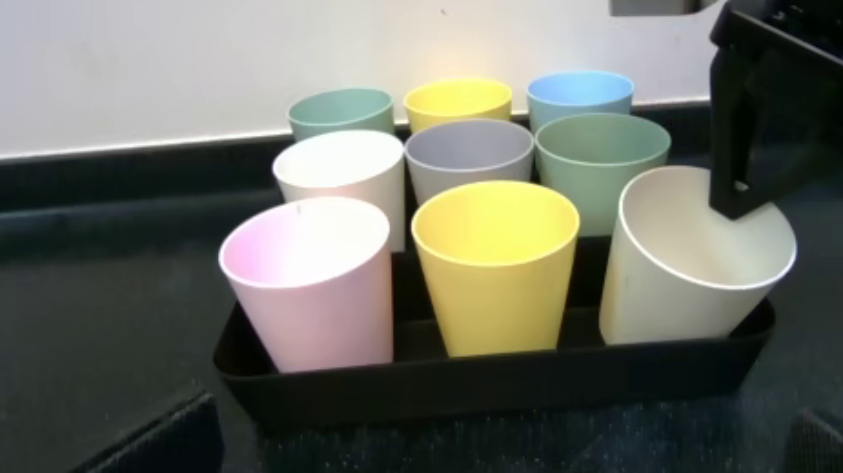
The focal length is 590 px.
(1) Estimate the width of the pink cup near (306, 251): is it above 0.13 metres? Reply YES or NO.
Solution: NO
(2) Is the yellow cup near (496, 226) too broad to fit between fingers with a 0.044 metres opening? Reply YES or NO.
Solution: YES
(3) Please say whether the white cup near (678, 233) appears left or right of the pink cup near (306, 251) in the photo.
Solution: right
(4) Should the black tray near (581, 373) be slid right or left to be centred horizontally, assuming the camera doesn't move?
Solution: left
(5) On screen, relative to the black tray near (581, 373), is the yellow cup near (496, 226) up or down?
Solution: up
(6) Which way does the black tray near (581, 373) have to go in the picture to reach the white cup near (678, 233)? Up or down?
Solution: up
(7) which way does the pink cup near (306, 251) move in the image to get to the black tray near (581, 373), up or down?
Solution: down
